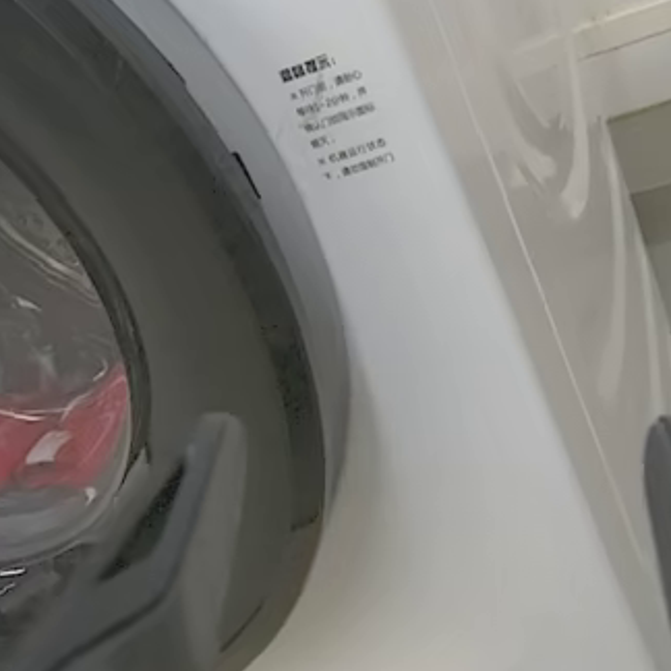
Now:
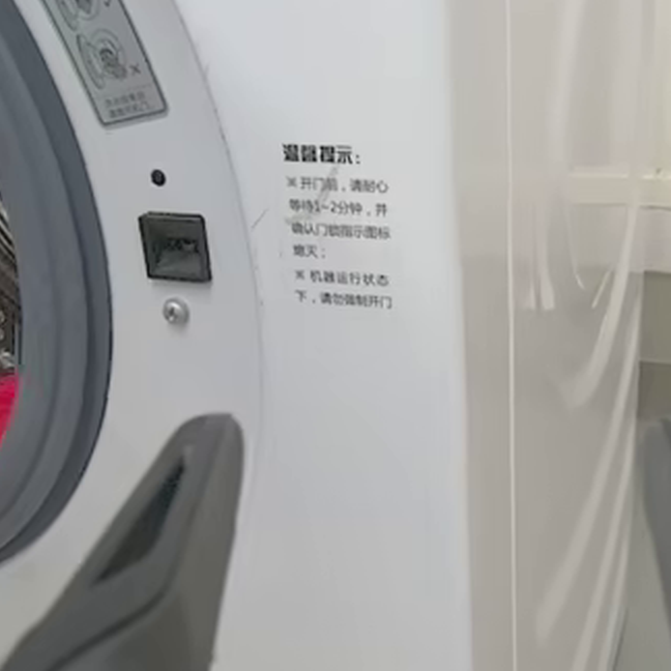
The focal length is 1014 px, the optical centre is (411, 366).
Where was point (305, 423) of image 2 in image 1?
[364, 272]
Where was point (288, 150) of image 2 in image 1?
[282, 73]
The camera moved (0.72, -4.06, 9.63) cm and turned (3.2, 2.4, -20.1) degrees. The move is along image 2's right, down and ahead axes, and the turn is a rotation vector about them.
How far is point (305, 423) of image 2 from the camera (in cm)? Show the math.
In image 1: (364, 272)
Lens distortion: small
With the camera's turn undone = (364, 272) rotated by (-3.2, -2.4, 20.1) degrees = (348, 310)
Disparity in y = 310 - 423 = -113 px
Pixels from centre = 310 - 366 = -56 px
Depth = (focal length * move down - pixels from centre * move ahead) / disparity = (1014 * (-4.06) - (-56) * 9.63) / (-113) = (-4116.84 - (-539.28)) / (-113) = -3577.56 / (-113) = 31.7 cm
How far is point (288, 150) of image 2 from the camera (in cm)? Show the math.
In image 1: (282, 73)
Lens distortion: small
With the camera's turn undone = (282, 73) rotated by (-3.2, -2.4, 20.1) degrees = (340, 98)
Disparity in x = 340 - 288 = 52 px
Pixels from centre = 340 - 411 = -71 px
Depth = (focal length * move right - pixels from centre * move ahead) / disparity = (1014 * 0.72 - (-71) * 9.63) / 52 = (730.08 - (-683.73)) / 52 = 1413.81 / 52 = 27.2 cm
